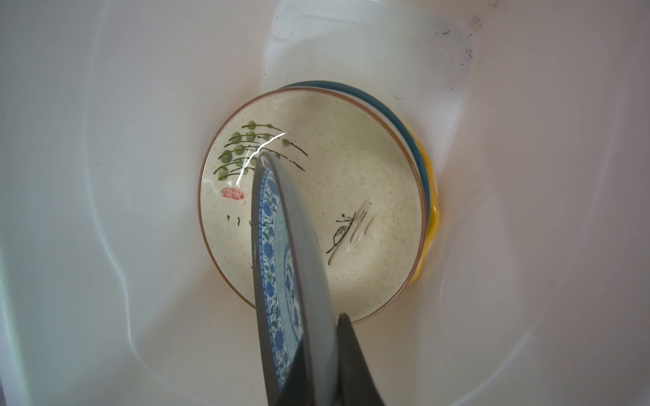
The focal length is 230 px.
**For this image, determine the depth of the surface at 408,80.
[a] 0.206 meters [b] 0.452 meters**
a

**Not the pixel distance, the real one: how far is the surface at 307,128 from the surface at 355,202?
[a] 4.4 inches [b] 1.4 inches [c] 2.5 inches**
c

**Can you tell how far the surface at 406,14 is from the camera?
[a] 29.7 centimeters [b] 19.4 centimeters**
b

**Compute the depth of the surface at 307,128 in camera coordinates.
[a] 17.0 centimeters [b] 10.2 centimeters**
a

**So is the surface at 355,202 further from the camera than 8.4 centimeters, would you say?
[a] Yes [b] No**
a

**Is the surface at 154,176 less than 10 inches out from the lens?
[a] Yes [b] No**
a

